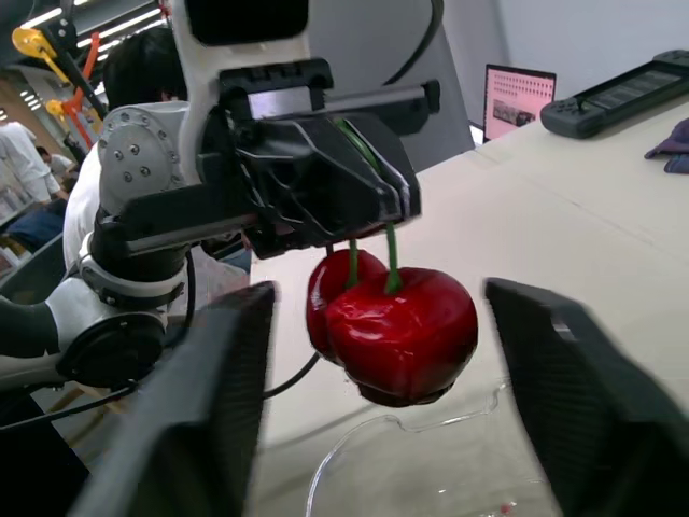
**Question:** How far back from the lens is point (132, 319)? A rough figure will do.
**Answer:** 283 mm

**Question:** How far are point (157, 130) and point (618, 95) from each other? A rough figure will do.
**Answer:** 601 mm

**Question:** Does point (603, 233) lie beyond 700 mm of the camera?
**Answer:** Nope

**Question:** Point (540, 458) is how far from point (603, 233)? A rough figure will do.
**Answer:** 381 mm

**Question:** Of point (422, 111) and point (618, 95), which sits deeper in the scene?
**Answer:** Point (618, 95)

